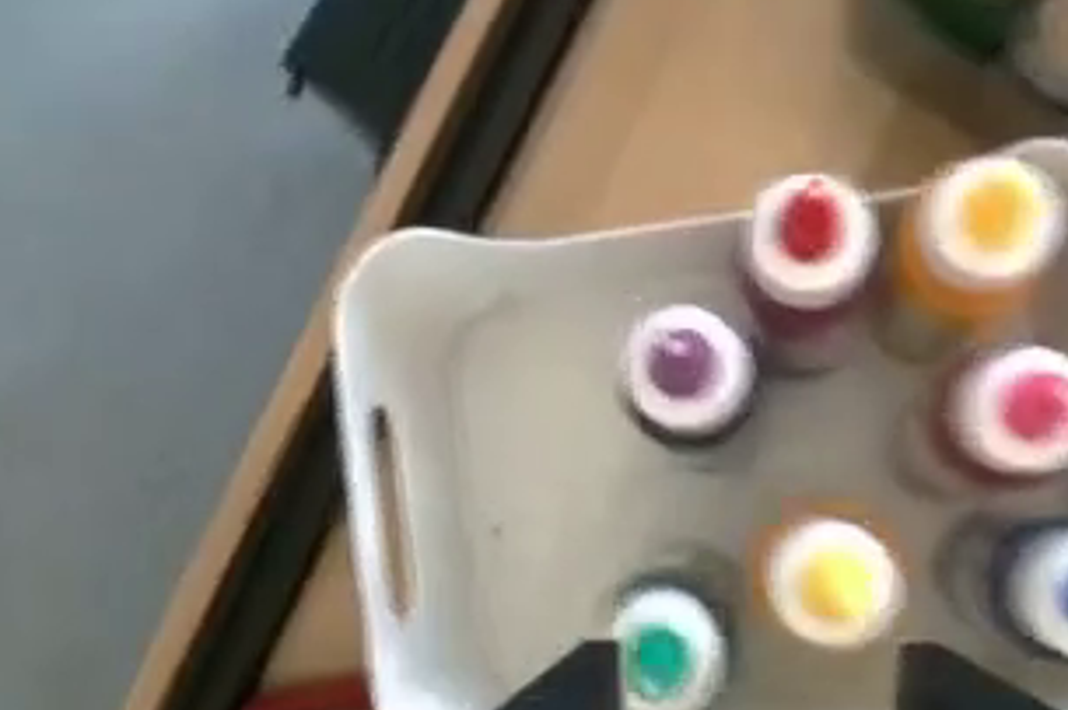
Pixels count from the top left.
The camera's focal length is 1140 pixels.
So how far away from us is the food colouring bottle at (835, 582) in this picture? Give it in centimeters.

23.8 cm.

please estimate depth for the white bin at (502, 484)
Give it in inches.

13.7 in.

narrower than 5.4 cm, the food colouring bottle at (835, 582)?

Yep.

